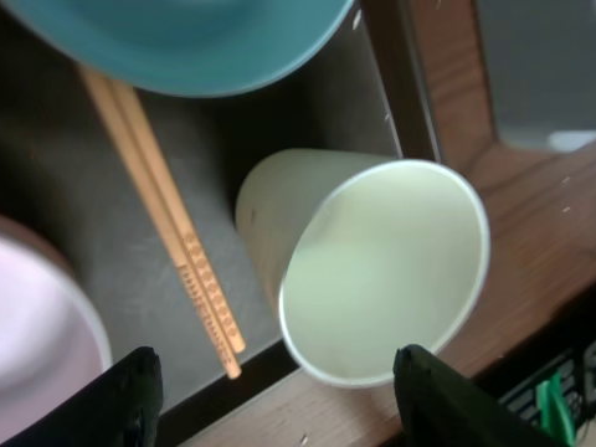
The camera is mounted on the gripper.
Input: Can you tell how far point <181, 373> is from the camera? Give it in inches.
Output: 8.0 inches.
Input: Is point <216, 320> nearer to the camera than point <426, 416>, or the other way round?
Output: Point <426, 416>.
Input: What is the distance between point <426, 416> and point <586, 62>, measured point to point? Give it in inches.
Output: 7.1 inches.
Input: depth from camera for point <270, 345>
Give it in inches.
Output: 8.7 inches.
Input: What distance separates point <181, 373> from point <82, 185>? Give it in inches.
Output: 4.2 inches.
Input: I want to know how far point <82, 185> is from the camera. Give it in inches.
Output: 6.2 inches.
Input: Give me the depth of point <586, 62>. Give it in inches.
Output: 7.0 inches.
